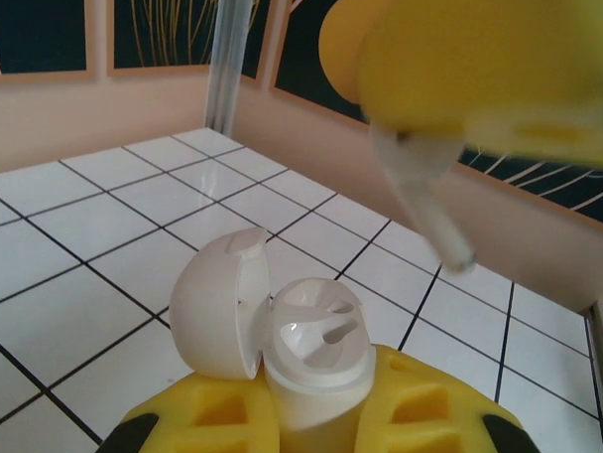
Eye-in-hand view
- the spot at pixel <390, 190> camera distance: 68 centimeters.
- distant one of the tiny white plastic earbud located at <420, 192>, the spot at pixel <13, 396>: The spot at pixel <13, 396>.
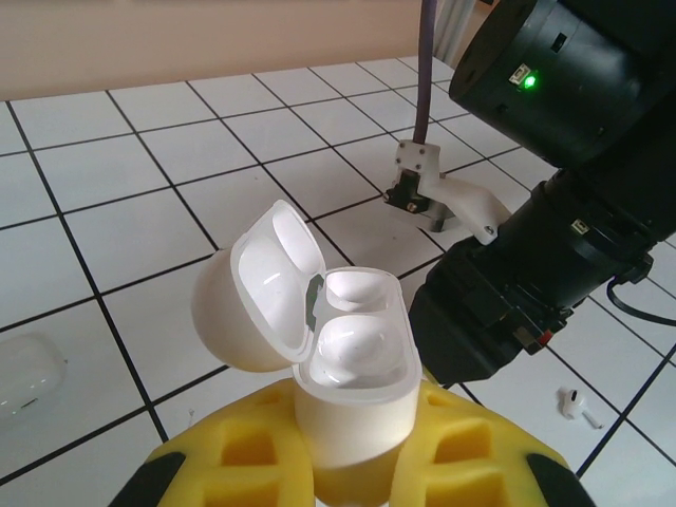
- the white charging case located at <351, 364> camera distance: 7 centimeters.
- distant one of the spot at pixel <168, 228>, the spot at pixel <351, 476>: The spot at pixel <168, 228>.
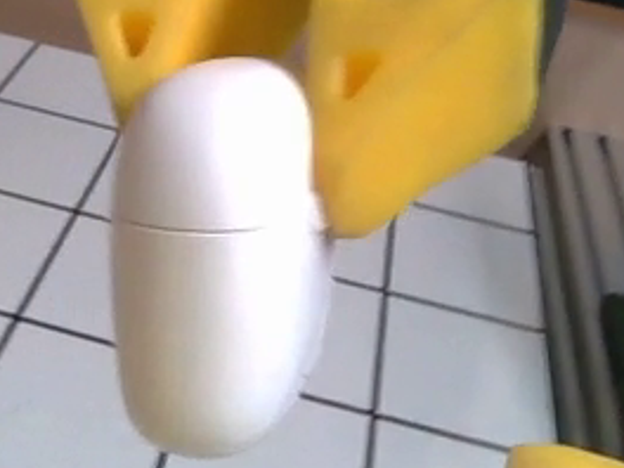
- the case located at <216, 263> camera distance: 10 centimeters.
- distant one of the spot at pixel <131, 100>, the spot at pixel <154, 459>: The spot at pixel <154, 459>.
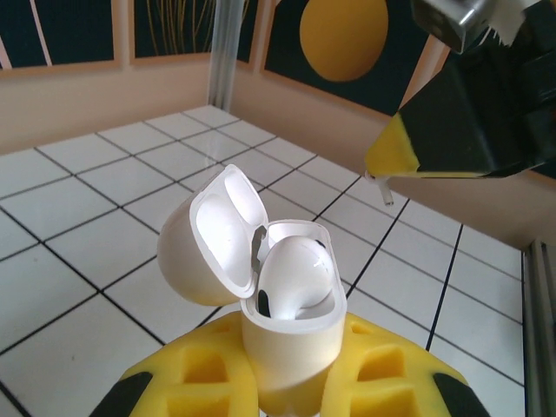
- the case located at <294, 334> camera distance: 6 centimeters.
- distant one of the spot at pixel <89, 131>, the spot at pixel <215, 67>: The spot at pixel <215, 67>.
